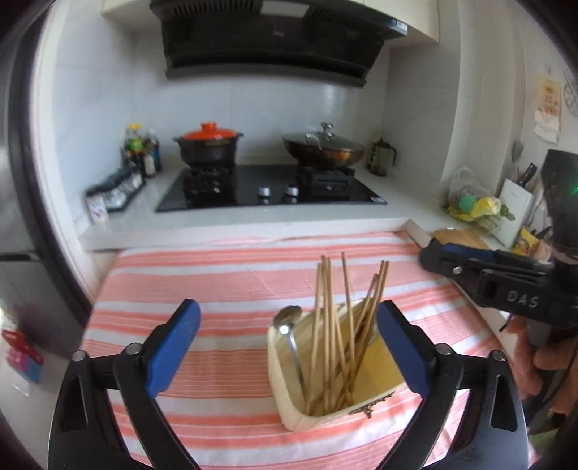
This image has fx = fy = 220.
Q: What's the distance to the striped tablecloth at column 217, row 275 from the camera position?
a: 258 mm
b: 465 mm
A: b: 465 mm
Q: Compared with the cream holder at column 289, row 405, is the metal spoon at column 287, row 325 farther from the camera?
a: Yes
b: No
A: a: Yes
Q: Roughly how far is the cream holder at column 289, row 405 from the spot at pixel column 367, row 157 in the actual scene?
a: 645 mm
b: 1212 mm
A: b: 1212 mm
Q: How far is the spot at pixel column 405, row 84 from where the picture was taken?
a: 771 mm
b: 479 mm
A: a: 771 mm
